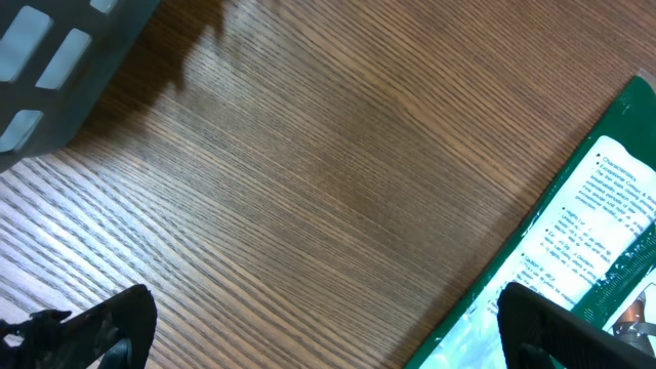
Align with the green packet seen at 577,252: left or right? To bring the tool in line with the green packet seen at 577,252, nudge it right.
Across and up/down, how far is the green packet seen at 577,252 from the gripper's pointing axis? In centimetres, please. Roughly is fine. The in-plane displacement from the gripper axis to the green packet seen at 577,252 amounts to 14 centimetres to the right and 4 centimetres down.
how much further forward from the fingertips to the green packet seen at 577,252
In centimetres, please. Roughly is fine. The axial distance from the jaws to the green packet seen at 577,252 is 8 centimetres.
